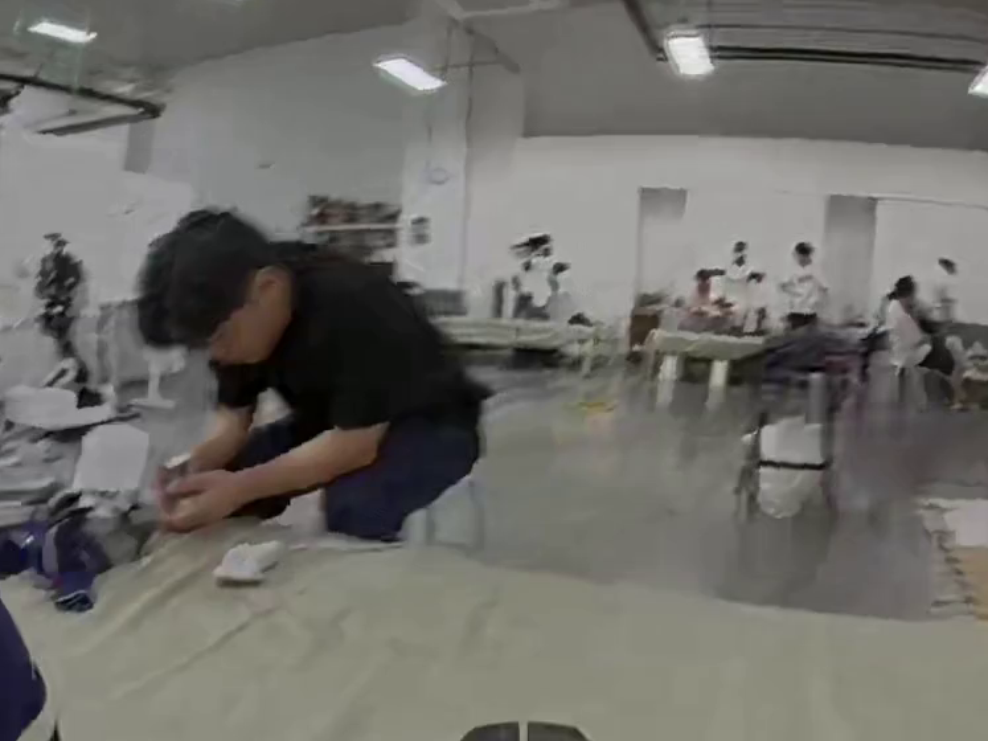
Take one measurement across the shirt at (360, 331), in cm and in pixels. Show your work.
Real span ≈ 29.8 cm
Edges: (340, 427), (374, 268)
Apparent span = √((374 − 340)² + (427 − 268)²) = 163 px
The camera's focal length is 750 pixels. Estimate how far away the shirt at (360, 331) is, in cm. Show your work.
Distance = focal length × real span ÷ apparent span = 750 × 29.8 ÷ 163 = 137.1 cm
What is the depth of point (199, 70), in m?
9.146
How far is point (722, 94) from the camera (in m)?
7.815
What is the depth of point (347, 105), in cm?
875.4
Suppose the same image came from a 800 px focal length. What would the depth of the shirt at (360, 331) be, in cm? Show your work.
Distance = focal length × real span ÷ apparent span = 800 × 29.8 ÷ 163 = 146.3 cm
